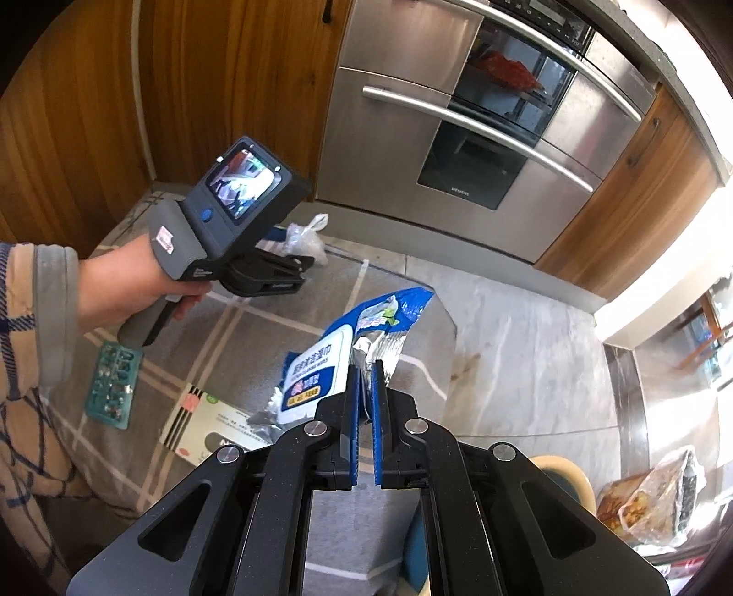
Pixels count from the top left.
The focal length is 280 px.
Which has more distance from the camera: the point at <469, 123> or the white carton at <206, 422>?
the point at <469, 123>
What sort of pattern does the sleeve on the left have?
The sleeve is beige with a dark plaid check and a grey cuff.
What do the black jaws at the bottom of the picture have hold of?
They are gripping a crumpled blue and white packet with a shiny silver inside.
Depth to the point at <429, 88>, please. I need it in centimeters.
36.6 centimeters
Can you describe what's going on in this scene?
A black gripper is picking up a packet in a kitchen with wooden cabinets and stainless steel appliances. On the left, a person's hand holds another dark handheld device with a small lit screen. A few small items, including a green blister pack, lie on a grey surface with pale stripes.
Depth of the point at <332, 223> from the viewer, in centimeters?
66.6 centimeters
